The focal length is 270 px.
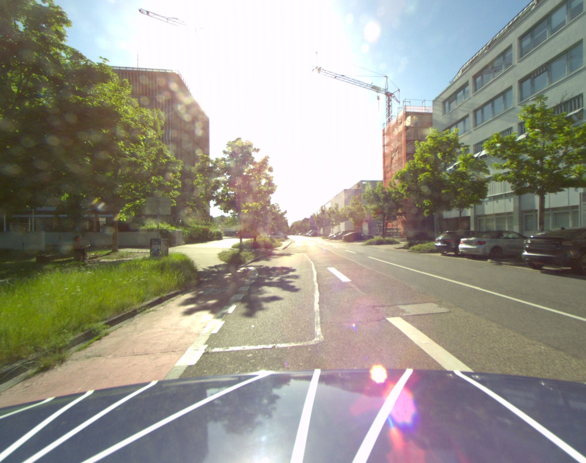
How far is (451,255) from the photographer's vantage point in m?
15.3

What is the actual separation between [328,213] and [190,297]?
5464 cm

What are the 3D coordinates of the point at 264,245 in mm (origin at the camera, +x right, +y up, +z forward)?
(-2352, -1244, 24718)

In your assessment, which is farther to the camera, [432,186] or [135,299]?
[432,186]

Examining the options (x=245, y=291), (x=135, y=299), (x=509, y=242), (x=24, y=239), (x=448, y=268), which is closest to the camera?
(x=135, y=299)

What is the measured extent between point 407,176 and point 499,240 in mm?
7755

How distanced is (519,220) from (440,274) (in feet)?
58.6

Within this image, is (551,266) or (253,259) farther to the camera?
(253,259)

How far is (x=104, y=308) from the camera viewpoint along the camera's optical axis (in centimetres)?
533

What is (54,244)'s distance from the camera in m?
24.5

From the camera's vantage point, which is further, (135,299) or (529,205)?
(529,205)

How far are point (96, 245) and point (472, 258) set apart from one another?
1105 inches

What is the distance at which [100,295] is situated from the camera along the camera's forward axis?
18.2ft

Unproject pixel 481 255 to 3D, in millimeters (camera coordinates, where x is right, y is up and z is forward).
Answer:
(9047, -1117, 12071)

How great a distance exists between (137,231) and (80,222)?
21356mm

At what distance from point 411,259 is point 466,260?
2.65 meters

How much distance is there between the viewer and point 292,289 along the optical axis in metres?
7.73

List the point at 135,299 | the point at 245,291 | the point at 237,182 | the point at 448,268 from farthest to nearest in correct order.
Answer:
the point at 237,182 → the point at 448,268 → the point at 245,291 → the point at 135,299

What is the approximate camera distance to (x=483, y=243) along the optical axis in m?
12.1

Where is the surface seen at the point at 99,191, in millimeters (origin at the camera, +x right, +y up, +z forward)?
(-6820, 1433, 10486)

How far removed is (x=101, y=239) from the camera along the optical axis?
967 inches

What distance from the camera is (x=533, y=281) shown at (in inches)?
298

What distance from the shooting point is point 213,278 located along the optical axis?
10.4m
